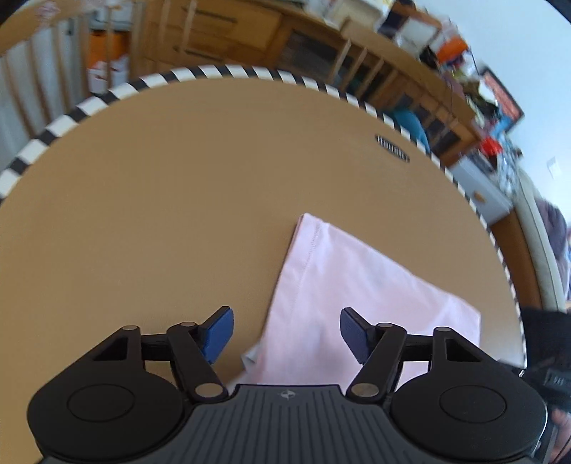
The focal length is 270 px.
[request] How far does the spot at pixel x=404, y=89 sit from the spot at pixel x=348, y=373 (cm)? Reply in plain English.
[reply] Going straight from the spot at pixel x=348, y=373 to the spot at pixel x=404, y=89 covers 82.9 centimetres.
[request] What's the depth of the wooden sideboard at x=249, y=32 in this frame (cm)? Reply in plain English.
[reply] The wooden sideboard at x=249, y=32 sits 60.7 centimetres from the camera.
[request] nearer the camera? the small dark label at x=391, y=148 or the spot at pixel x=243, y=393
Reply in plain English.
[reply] Of the two, the small dark label at x=391, y=148 and the spot at pixel x=243, y=393, the one nearest the camera is the spot at pixel x=243, y=393.
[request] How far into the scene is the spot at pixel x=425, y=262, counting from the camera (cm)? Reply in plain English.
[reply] The estimated depth of the spot at pixel x=425, y=262 from the camera is 31.3 centimetres.
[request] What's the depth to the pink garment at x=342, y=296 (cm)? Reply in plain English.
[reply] Measured from the camera, the pink garment at x=342, y=296 is 22.3 centimetres away.
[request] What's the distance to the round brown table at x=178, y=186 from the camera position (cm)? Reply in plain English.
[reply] The distance from the camera to the round brown table at x=178, y=186 comes out to 21.8 centimetres.
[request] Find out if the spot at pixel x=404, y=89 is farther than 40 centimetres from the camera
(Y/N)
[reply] Y
